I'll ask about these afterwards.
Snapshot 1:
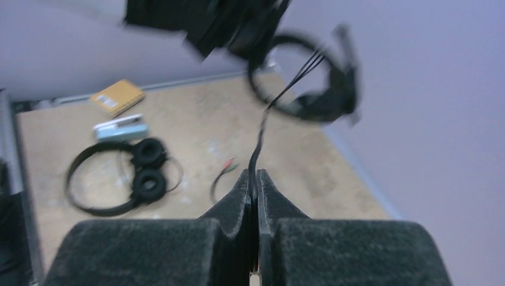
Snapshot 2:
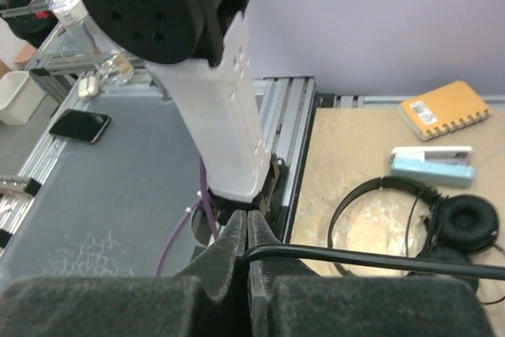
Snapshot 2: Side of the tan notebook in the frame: right.
